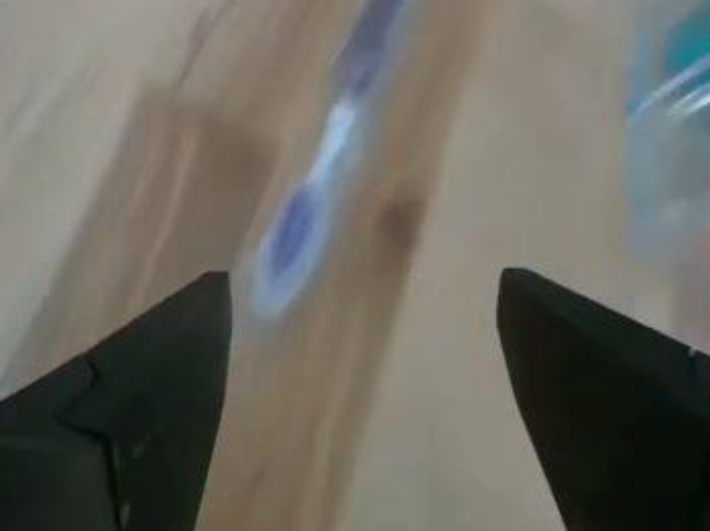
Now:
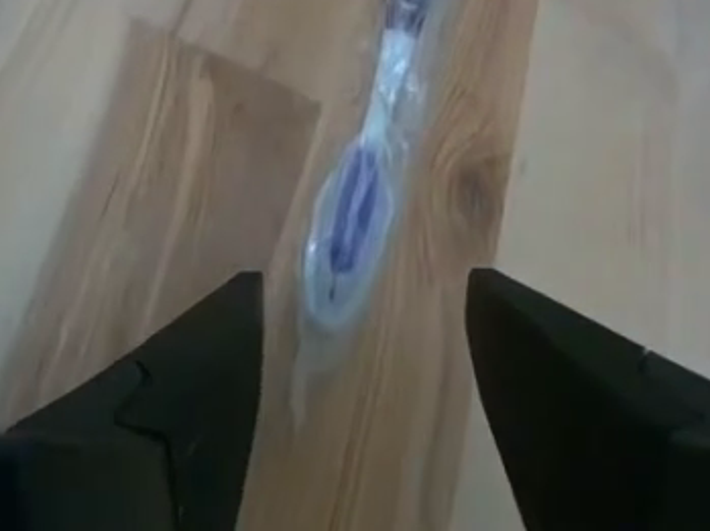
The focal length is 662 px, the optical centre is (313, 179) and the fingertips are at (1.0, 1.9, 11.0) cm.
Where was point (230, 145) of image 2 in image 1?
[205, 185]
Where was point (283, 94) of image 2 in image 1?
[252, 145]
